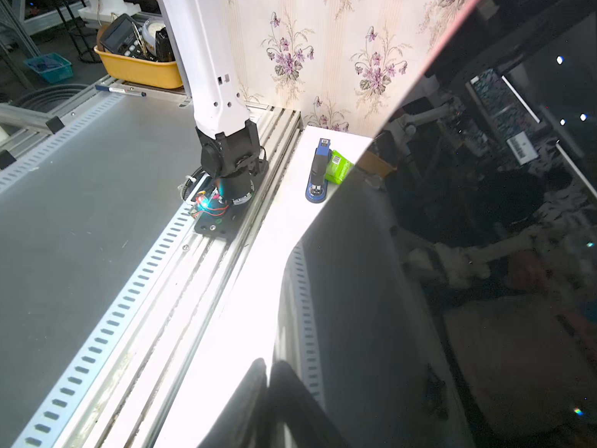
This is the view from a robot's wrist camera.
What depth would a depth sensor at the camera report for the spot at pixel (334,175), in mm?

522

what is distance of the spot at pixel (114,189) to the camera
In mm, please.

503

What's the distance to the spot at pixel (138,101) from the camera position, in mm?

693

